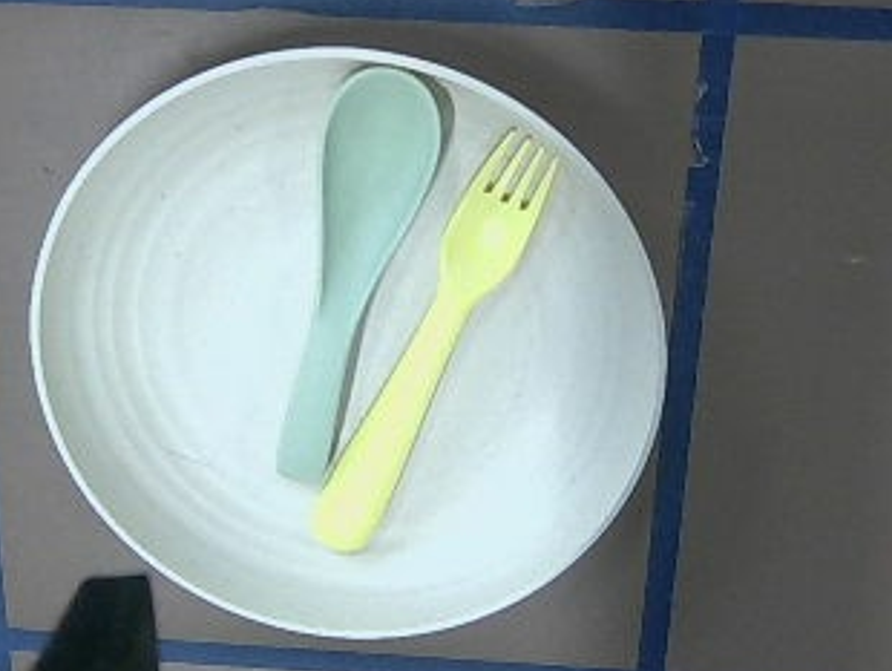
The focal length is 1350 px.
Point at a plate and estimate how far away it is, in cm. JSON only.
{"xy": [179, 266], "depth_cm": 43.1}
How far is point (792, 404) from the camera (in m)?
0.440
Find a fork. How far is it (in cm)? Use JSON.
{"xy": [499, 211], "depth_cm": 40.9}
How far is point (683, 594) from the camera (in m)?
0.466
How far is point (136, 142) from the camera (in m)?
0.398
